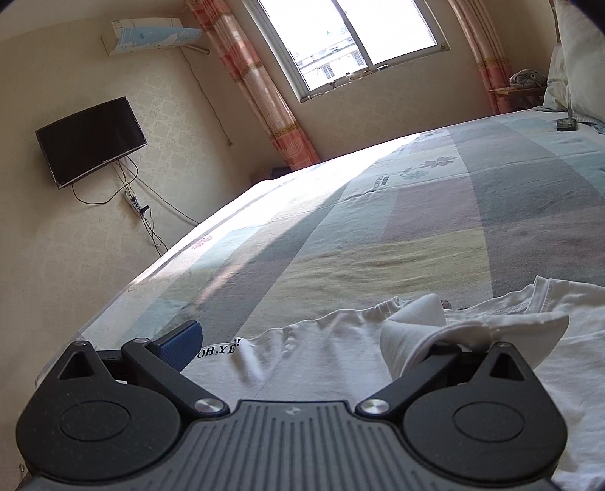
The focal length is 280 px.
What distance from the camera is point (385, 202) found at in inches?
22.77

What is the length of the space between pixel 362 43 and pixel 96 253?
2.54 meters

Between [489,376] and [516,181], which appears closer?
[489,376]

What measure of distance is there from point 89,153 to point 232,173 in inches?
53.39

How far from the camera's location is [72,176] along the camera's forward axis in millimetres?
1208

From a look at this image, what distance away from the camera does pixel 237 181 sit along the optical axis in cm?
250.4

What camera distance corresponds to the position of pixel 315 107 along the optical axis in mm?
2230

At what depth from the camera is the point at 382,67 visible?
1.80 meters

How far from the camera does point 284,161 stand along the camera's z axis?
2.57 metres

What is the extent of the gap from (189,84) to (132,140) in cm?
98.3

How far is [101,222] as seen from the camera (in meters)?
1.45

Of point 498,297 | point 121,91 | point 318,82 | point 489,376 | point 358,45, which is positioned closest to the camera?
point 489,376

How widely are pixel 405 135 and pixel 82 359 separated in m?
2.42

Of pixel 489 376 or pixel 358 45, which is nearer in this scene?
pixel 489 376

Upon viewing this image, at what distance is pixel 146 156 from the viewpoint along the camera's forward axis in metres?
1.76

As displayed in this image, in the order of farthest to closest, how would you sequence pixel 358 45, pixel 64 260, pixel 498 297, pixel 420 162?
1. pixel 358 45
2. pixel 64 260
3. pixel 420 162
4. pixel 498 297

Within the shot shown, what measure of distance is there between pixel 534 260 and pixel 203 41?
308.7cm

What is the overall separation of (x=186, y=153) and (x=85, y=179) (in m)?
0.90

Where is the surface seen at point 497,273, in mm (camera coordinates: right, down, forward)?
(235, 16, 261)

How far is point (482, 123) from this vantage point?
0.88m

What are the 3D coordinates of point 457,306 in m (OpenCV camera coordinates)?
(0.177, 0.050, 0.262)

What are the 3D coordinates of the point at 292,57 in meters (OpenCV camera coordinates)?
(0.001, -1.858, 2.110)

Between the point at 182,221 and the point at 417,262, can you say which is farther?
the point at 182,221
